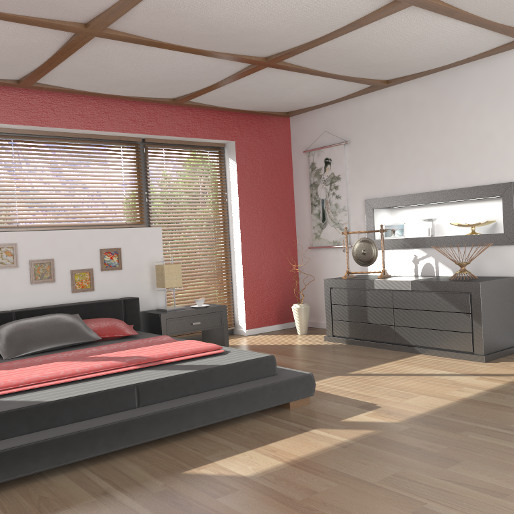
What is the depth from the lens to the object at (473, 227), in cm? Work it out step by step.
Edges: (450, 224), (496, 220)
Actual span across the view ≈ 40.8 cm
Apparent span = √((496 - 450)² + (224 - 220)²) = 46 px
Focal length ≈ 600 px
Distance = focal length × actual span / apparent span = 600 × 40.8 / 46 = 532.2 cm
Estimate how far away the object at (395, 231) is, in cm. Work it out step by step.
Edges: (384, 227), (404, 227)
Actual span across the view ≈ 20.2 cm
Apparent span = 404 - 384 = 20 px
Distance = focal length × actual span / apparent span = 600 × 20.2 / 20 = 606.0 cm
